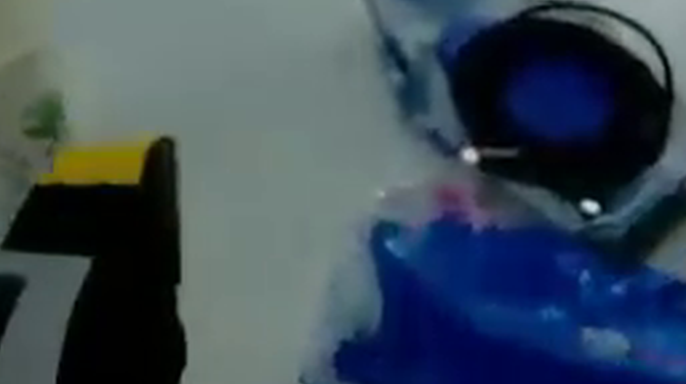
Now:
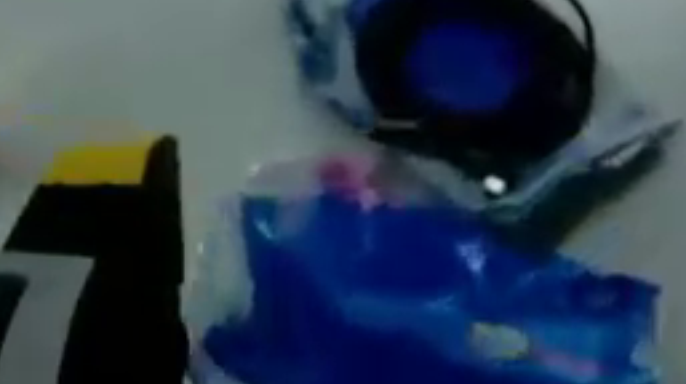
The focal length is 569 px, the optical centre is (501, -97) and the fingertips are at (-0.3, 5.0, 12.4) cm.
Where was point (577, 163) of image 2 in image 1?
[664, 186]
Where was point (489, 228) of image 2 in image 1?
[589, 244]
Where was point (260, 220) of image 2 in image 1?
[388, 240]
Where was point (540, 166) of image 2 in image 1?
[629, 189]
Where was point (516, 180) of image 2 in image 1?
[609, 201]
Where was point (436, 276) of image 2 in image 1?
[546, 288]
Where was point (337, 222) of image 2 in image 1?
[455, 242]
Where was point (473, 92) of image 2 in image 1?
[565, 123]
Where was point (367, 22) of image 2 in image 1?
[458, 59]
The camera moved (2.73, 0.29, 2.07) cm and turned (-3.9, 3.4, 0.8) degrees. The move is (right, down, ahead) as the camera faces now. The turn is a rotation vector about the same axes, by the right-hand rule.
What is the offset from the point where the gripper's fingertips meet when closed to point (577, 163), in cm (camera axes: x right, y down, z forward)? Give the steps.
Match in image 1: (664, 186)
Lens distortion: too large to triangulate
Depth: about 19.7 cm
Right of the camera: about 2.8 cm
Down from the camera: about 9.8 cm
From the fingertips = (right, down, depth) - fingertips = (2.8, 9.8, 19.7) - (-0.3, 5.0, 12.4) = (3.1, 4.8, 7.3) cm
Would the fingertips close on that exact spot? no
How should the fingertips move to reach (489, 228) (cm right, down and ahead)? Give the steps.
Match in image 1: (589, 244)
Lens distortion: too large to triangulate
Depth: about 17.5 cm
Right of the camera: about -0.4 cm
Down from the camera: about 11.3 cm
From the fingertips = (right, down, depth) - fingertips = (-0.4, 11.3, 17.5) - (-0.3, 5.0, 12.4) = (-0.1, 6.3, 5.1) cm
Would the fingertips close on that exact spot? no
